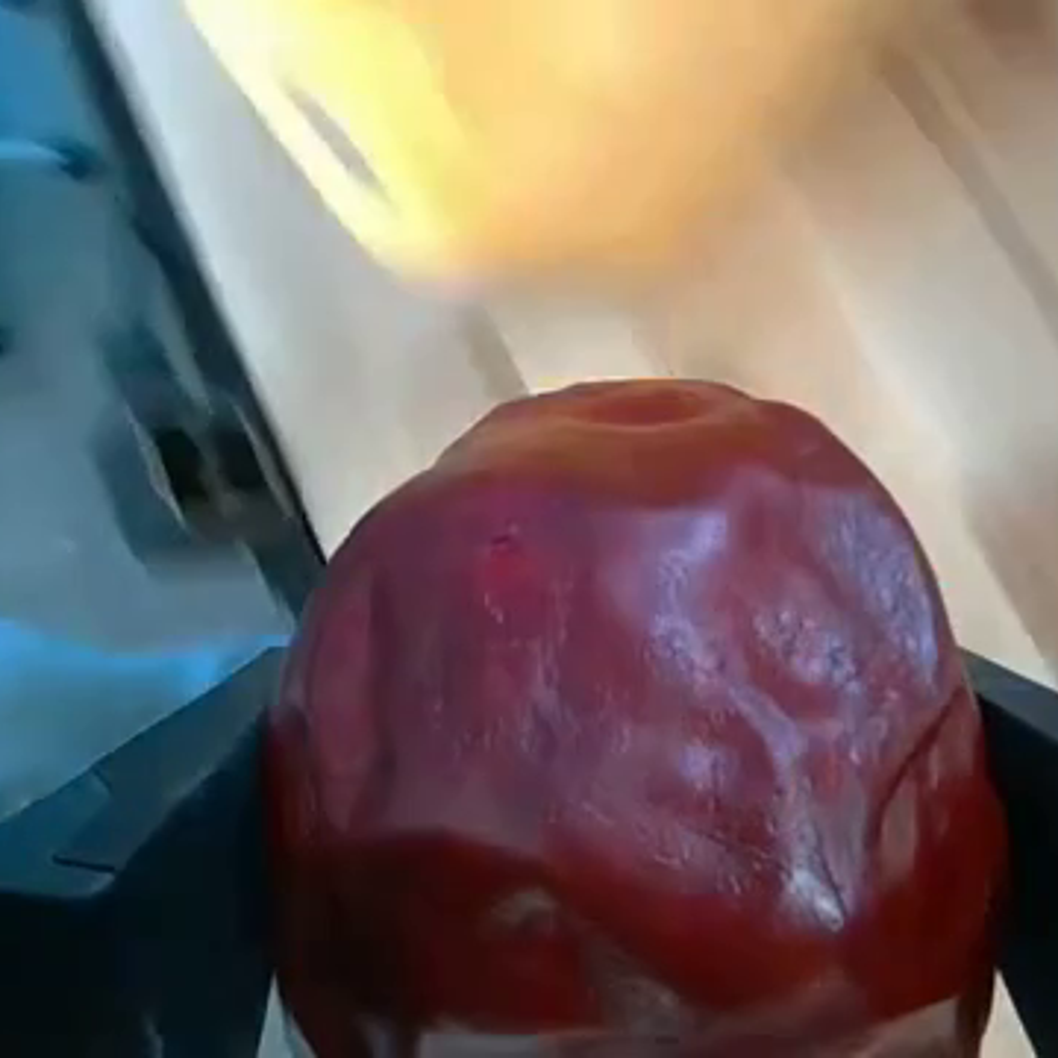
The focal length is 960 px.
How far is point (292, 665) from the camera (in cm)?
8.4
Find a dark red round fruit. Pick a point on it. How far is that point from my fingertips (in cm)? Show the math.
Where the fingertips would meet: at (650, 698), depth: about 10.9 cm
Dark red round fruit: at (624, 733), depth: about 6.8 cm
Ahead = object depth - fingertip depth = 6.8 - 10.9 = -4.1 cm
Right of the fingertips: about -0.6 cm
Down from the fingertips: about -0.4 cm
Straight-line distance = sqrt(ahead^2 + right^2 + down^2) = sqrt((-4.1)^2 + (-0.6)^2 + (-0.4)^2) = 4.2 cm
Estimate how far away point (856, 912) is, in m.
0.068
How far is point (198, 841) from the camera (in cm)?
6.9
